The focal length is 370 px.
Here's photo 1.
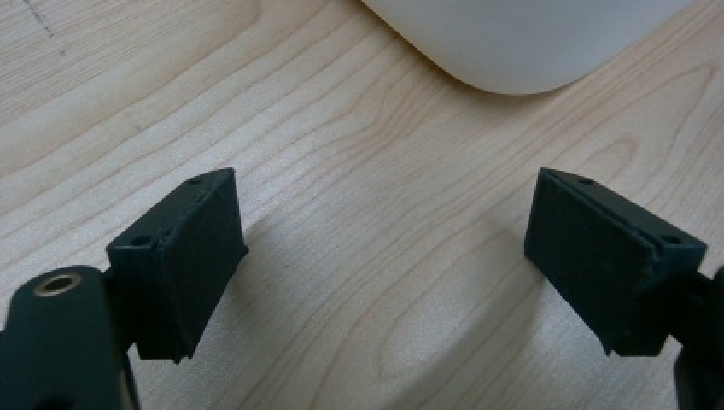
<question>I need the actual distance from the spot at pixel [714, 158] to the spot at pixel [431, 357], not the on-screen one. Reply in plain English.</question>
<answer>Close to 111 millimetres.</answer>
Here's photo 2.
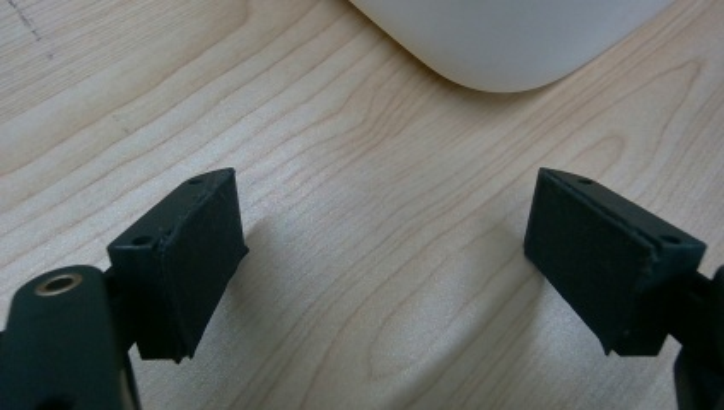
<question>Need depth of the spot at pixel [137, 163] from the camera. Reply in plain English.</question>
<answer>It's about 111 millimetres away.</answer>
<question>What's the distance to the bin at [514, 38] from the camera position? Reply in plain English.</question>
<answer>95 millimetres or so.</answer>
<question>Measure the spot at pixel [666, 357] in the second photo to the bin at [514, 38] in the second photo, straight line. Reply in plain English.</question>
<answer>~89 millimetres</answer>
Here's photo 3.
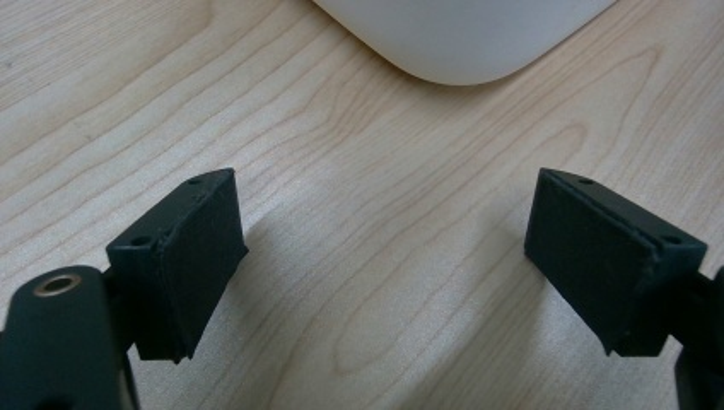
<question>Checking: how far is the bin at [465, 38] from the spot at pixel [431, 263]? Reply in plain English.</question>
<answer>Around 61 millimetres.</answer>
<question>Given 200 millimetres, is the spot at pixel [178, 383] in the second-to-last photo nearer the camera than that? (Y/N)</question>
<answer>Y.</answer>
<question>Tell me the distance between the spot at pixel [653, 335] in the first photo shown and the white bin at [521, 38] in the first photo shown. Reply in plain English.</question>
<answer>Straight line: 73 millimetres.</answer>
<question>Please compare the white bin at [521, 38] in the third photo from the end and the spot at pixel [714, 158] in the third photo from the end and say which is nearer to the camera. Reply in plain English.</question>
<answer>The white bin at [521, 38] in the third photo from the end is closer.</answer>
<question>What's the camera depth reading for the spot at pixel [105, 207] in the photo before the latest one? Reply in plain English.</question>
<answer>Roughly 105 millimetres from the viewpoint.</answer>
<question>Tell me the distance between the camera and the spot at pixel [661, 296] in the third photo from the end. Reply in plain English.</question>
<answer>Roughly 61 millimetres from the viewpoint.</answer>
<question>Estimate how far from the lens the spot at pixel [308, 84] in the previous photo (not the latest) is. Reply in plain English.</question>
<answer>I'd say 125 millimetres.</answer>
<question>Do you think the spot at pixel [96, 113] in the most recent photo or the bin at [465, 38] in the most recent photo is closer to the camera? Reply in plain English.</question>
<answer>The bin at [465, 38] in the most recent photo, I think.</answer>
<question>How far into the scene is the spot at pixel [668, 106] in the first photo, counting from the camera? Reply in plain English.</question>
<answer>The depth is 124 millimetres.</answer>
